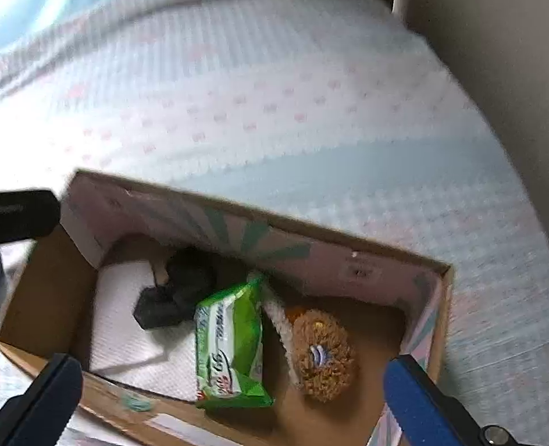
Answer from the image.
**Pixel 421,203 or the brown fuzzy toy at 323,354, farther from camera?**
pixel 421,203

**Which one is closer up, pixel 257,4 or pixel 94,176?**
pixel 94,176

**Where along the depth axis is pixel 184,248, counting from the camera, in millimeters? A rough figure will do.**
327

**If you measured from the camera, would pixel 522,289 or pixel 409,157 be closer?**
pixel 522,289

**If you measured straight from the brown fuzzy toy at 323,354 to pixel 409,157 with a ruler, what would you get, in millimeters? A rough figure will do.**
242

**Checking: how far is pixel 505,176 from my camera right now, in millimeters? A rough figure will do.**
367

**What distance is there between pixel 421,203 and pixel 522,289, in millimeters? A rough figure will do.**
144

